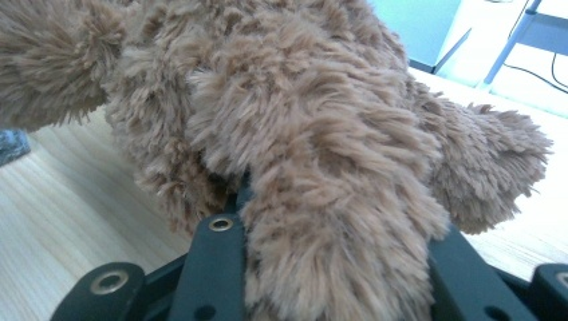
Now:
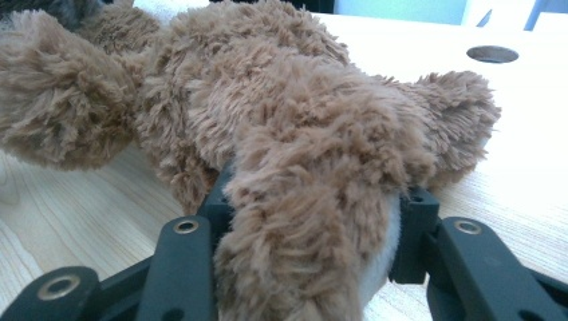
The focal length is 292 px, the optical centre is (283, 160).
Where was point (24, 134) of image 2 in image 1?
out of view
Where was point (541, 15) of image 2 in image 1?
[515, 45]
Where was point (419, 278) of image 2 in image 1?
on the gripper
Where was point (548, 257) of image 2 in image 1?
out of view
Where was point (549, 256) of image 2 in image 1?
out of view
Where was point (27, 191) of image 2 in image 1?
out of view
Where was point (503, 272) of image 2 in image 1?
on the gripper
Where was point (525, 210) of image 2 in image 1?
out of view
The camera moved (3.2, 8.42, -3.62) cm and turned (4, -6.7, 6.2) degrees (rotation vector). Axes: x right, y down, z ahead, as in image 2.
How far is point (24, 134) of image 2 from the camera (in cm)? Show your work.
In image 1: out of view, so can't triangulate
Depth by eye ≈ 11.8 cm
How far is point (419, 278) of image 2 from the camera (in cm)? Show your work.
In image 1: it moves with the camera, so can't triangulate
Depth by eye ≈ 7.7 cm
